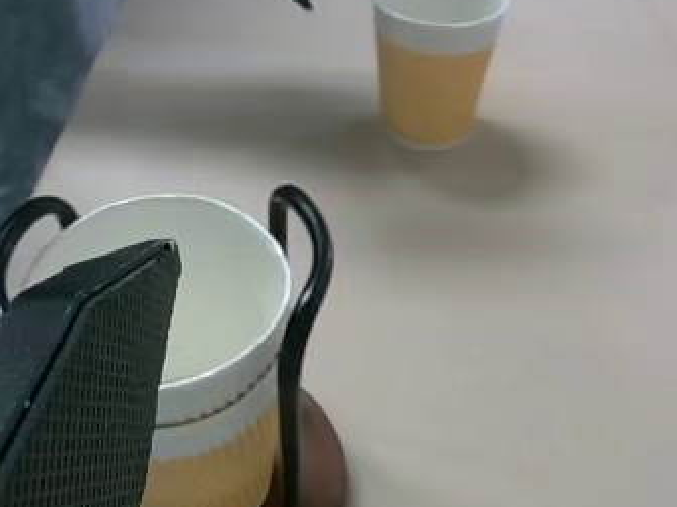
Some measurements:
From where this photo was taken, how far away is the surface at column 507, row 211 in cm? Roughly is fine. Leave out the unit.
41
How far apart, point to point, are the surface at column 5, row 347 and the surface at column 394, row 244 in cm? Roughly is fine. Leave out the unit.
33
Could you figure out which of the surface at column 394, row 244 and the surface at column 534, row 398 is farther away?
surface at column 394, row 244
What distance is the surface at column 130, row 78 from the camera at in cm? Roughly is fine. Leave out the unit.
49
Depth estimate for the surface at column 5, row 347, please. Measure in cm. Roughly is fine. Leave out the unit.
7
